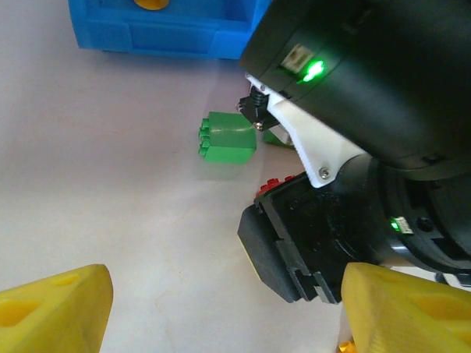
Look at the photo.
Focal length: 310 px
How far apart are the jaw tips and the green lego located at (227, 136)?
0.161 metres
